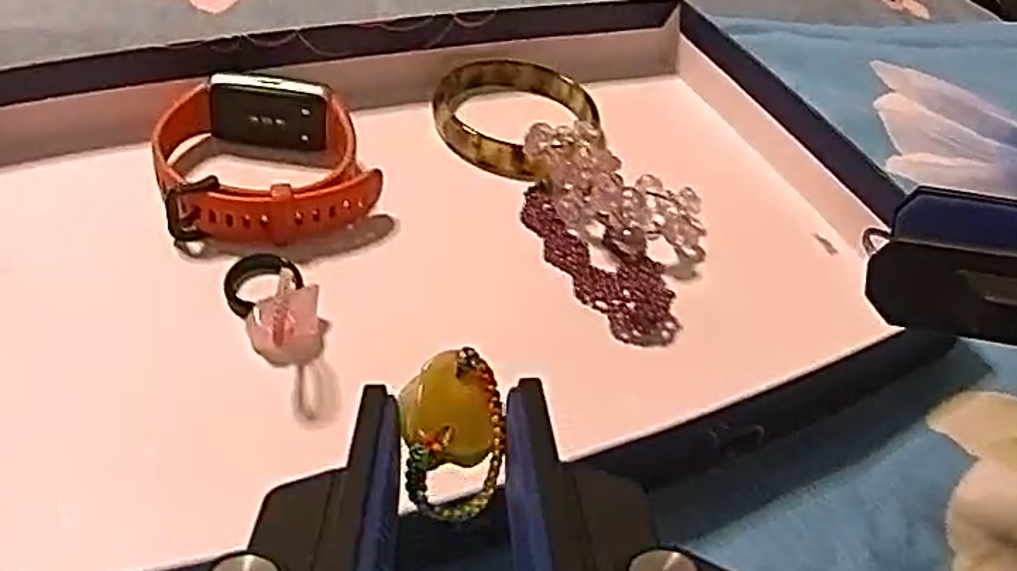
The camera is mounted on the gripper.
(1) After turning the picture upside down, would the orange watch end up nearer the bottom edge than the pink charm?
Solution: yes
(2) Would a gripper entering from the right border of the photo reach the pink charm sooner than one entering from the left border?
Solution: no
